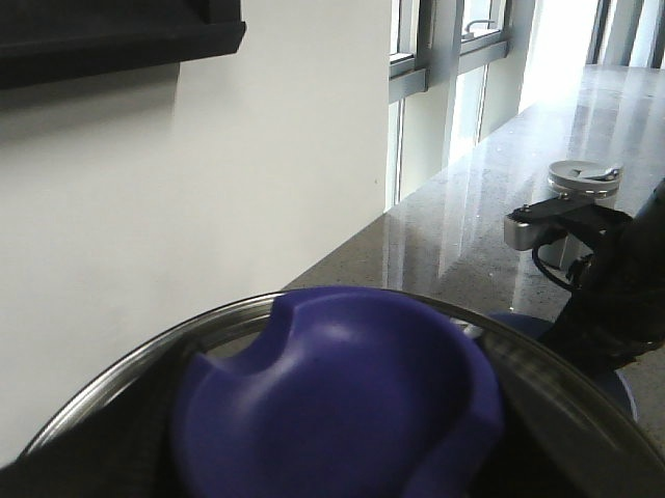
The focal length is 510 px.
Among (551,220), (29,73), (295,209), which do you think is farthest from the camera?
(295,209)

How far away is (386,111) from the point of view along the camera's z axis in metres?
0.78

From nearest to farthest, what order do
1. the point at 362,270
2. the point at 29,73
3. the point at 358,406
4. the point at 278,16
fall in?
the point at 358,406, the point at 29,73, the point at 278,16, the point at 362,270

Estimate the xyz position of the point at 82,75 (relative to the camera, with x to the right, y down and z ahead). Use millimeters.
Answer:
(-150, -92, 310)

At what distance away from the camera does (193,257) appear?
50.1 cm

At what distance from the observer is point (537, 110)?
59.77 inches

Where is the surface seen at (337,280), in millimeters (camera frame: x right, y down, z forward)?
(5, 68, 665)

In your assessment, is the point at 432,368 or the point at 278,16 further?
the point at 278,16

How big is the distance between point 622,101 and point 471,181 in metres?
0.93

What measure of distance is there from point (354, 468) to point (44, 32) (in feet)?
1.01

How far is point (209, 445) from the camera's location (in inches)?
3.17

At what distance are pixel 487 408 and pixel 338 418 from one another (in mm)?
26

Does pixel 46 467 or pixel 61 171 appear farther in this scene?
pixel 61 171

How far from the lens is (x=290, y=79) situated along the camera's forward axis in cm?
56.8

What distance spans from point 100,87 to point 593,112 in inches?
56.94

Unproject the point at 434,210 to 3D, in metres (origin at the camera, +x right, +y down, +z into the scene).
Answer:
(0.173, -0.031, 0.870)

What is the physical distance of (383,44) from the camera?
2.384ft

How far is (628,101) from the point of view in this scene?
160.5 centimetres

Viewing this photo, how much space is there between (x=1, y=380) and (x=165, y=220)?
0.562 feet

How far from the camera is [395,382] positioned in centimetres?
9.5

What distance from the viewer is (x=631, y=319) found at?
35.0 centimetres

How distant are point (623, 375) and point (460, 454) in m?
0.52
